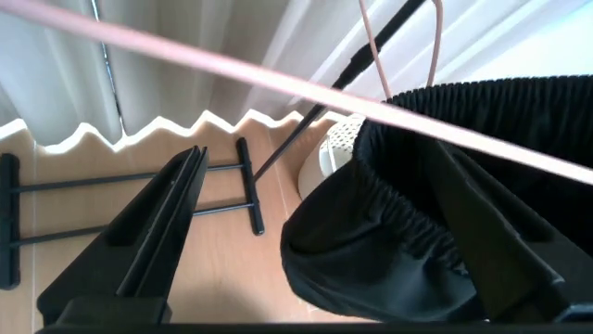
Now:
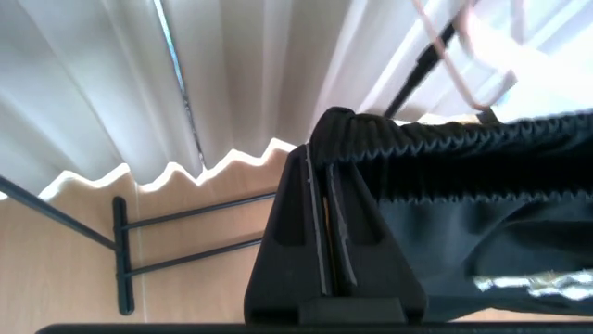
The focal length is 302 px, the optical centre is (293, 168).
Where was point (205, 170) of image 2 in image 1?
[125, 135]
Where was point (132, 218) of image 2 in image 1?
[25, 180]
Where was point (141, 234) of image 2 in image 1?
[37, 199]
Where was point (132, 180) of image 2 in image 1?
[29, 137]
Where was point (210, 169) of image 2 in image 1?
[131, 135]
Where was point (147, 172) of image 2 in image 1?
[51, 131]
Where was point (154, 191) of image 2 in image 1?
[58, 153]
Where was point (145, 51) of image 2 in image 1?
out of view
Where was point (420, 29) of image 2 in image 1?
[361, 27]
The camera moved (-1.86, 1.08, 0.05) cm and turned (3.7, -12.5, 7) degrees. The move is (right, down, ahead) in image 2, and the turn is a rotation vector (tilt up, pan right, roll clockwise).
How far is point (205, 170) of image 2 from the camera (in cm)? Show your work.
In image 1: (125, 135)
Lens distortion: small
Without the rotation = (125, 135) rotated by (-3.7, 12.5, -7) degrees = (202, 172)
Disparity in x = 202 − 205 = -3 px, too small to triangulate
Depth ≈ 119.4 cm
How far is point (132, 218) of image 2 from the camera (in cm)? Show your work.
In image 1: (25, 180)
Lens distortion: small
Without the rotation = (25, 180) rotated by (-3.7, 12.5, -7) degrees = (127, 221)
Disparity in x = 127 − 132 = -5 px, too small to triangulate
Depth ≈ 108.9 cm
